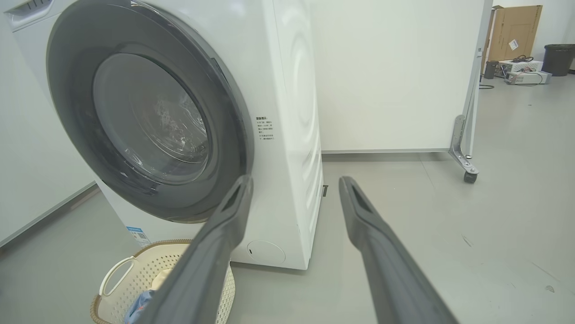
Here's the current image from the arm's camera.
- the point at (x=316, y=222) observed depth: 767 mm.
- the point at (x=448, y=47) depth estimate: 766 mm.
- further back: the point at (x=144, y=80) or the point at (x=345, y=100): The point at (x=345, y=100).
